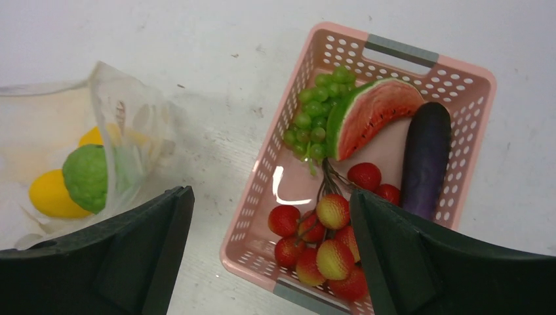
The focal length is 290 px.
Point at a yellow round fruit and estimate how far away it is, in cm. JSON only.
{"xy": [52, 203], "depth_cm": 33.5}
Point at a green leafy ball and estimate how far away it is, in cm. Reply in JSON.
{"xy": [84, 168], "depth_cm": 27.0}
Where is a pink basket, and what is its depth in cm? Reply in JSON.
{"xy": [456, 83], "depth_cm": 32.6}
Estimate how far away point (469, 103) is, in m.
0.330
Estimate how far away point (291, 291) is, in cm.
27.5
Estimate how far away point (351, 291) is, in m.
0.285
